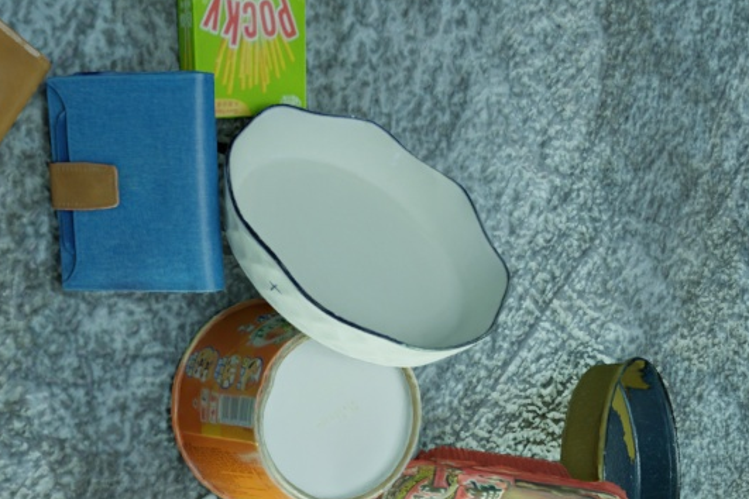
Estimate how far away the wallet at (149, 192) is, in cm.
78.5
